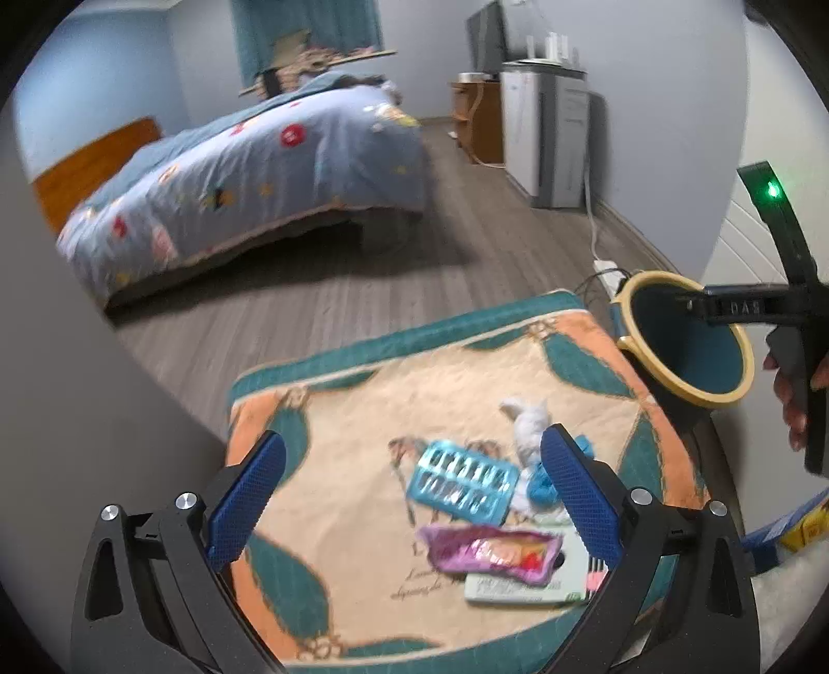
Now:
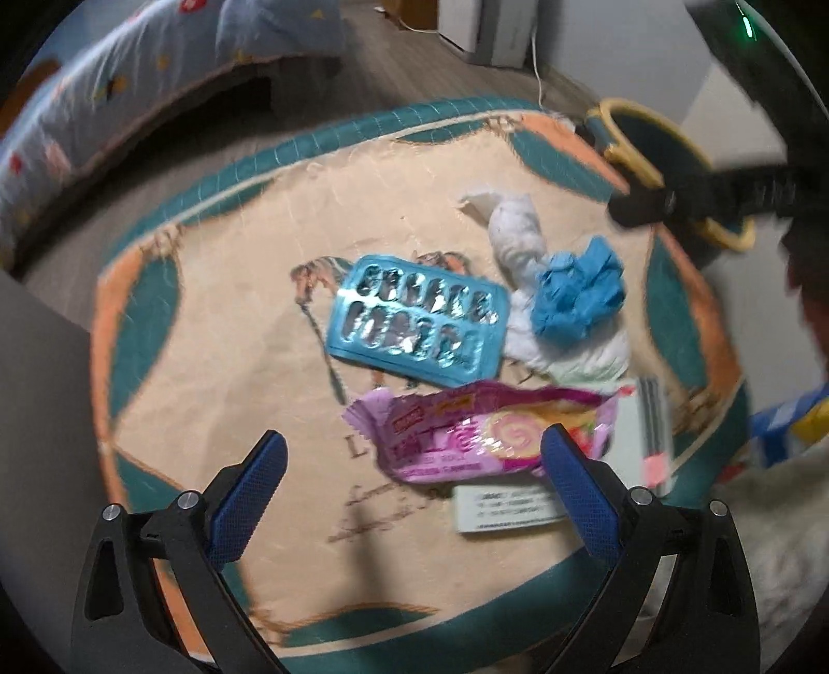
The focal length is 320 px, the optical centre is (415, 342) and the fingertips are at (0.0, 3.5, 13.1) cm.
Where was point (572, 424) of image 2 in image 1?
[534, 549]
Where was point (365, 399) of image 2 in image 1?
[426, 526]
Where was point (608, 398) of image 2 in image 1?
[553, 538]
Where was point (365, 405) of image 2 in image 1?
[426, 529]
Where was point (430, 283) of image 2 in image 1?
[472, 463]
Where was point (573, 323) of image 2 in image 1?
[548, 494]
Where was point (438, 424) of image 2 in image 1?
[462, 541]
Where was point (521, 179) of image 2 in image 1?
[546, 381]
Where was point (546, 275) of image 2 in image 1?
[539, 464]
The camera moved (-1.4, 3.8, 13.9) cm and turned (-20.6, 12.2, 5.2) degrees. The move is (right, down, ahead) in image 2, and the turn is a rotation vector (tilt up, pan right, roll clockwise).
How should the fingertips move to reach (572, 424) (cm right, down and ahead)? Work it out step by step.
Same point in image 1: (534, 549)
Lens distortion: too large to triangulate
Estimated depth ≈ 12.8 cm
Right of the camera ≈ 7.1 cm
Down from the camera ≈ 3.7 cm
From the fingertips = (right, down, depth) − fingertips = (7.1, 3.7, 12.8) − (0.0, 3.5, 13.1) = (7.1, 0.2, -0.3) cm
Between the fingers? no
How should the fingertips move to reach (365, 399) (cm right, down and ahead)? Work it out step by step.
Same point in image 1: (426, 526)
Lens distortion: too large to triangulate
Estimated depth ≈ 11.8 cm
Right of the camera = (x − centre x) × depth / focal length = (365 − 415) × 11.8 / 320 = -1.8 cm
Down from the camera = (y − centre y) × depth / focal length = (399 − 342) × 11.8 / 320 = 2.1 cm
From the fingertips = (right, down, depth) − fingertips = (-1.8, 2.1, 11.8) − (0.0, 3.5, 13.1) = (-1.8, -1.4, -1.3) cm
Between the fingers? maybe
